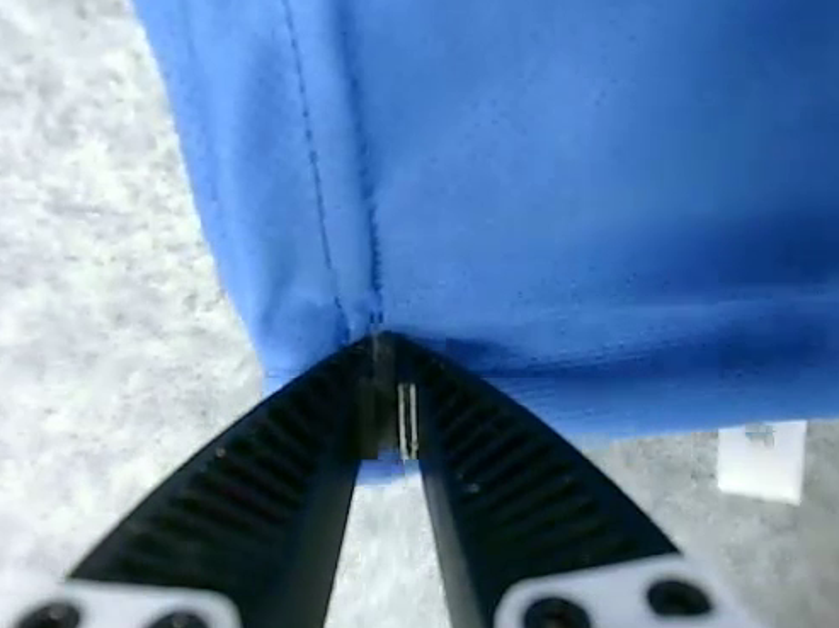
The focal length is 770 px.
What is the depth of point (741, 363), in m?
0.12
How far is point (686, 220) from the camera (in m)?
0.11
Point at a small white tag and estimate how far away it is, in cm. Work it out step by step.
Position in the image: (758, 456)
Edge pixels: (717, 457), (804, 463)
Span in the image = √((804 - 717)² + (463 - 457)²) = 87 px
Real span ≈ 1.6 cm
Depth = focal length × real span / span in the image = 770 × 1.6 / 87 = 14.2 cm
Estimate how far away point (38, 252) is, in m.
0.12
